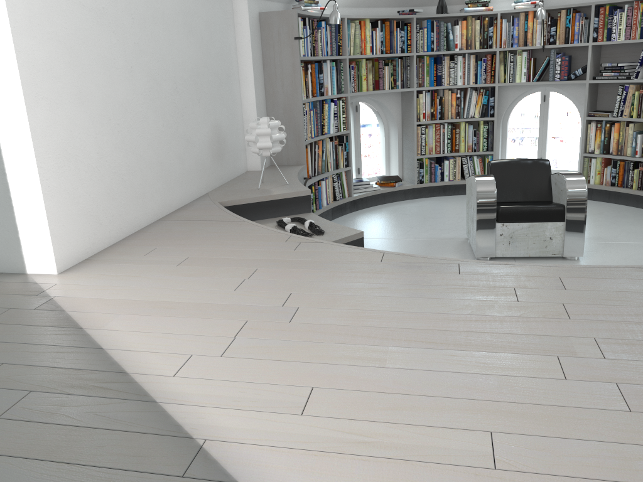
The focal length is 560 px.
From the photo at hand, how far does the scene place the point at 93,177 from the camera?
2853 millimetres

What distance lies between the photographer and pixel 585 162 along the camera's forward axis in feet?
20.0

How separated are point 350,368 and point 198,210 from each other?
2261 millimetres

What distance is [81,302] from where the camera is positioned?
7.38 ft

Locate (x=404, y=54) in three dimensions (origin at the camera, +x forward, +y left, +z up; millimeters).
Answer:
(6115, -914, 1862)

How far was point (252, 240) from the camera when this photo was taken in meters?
2.95

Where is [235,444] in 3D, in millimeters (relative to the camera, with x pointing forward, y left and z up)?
(1342, 208, -531)

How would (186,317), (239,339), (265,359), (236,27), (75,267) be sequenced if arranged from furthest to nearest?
(236,27) > (75,267) > (186,317) > (239,339) > (265,359)

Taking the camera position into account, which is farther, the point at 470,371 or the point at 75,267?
the point at 75,267

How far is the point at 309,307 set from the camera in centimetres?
209

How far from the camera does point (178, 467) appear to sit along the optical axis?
4.17 ft

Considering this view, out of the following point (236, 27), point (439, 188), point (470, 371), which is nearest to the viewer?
point (470, 371)

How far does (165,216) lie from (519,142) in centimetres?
2860

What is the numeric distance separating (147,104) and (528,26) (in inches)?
177

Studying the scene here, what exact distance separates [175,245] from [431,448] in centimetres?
199

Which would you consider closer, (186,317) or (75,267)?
(186,317)

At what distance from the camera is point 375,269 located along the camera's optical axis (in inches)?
96.0

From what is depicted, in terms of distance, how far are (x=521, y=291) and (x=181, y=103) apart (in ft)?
8.58

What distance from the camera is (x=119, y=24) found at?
306 centimetres

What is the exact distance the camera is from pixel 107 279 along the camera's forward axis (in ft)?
8.18

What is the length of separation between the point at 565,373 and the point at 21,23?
8.09 ft

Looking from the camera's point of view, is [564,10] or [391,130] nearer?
[564,10]

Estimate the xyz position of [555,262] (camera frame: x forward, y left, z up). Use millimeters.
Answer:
(4338, -1823, -299)
